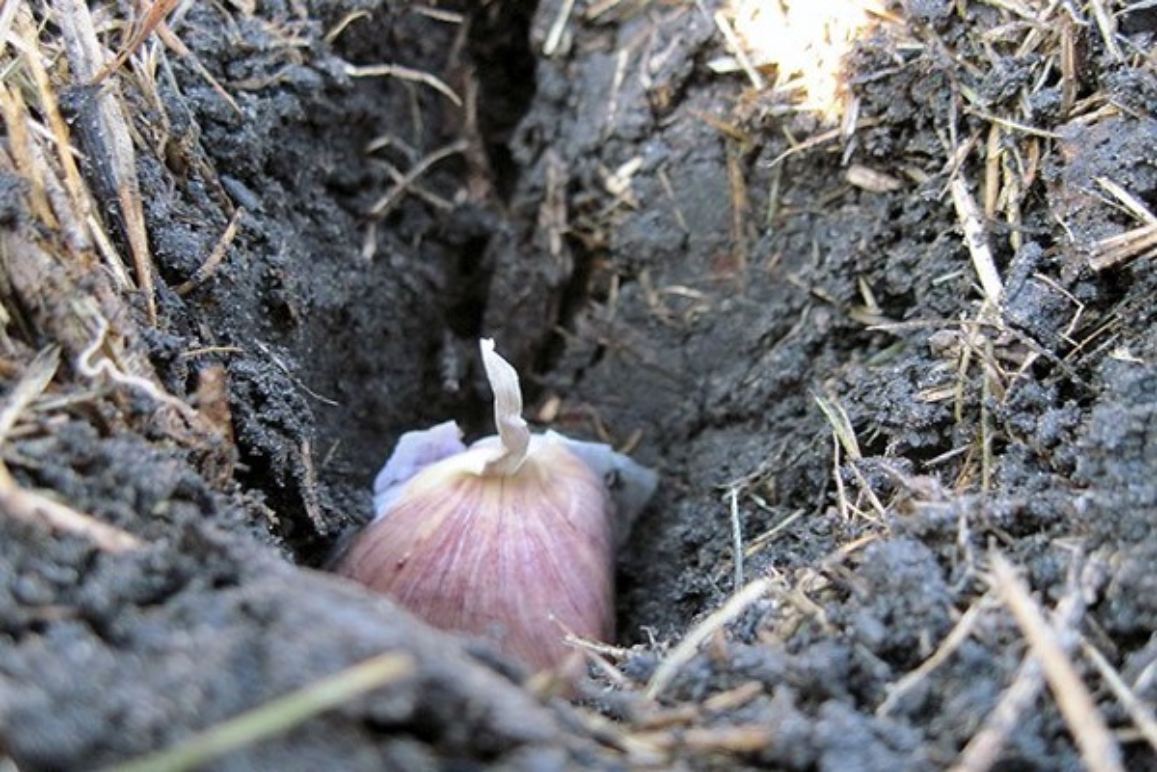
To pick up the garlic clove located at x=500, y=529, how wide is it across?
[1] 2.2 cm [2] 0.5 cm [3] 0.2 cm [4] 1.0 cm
1
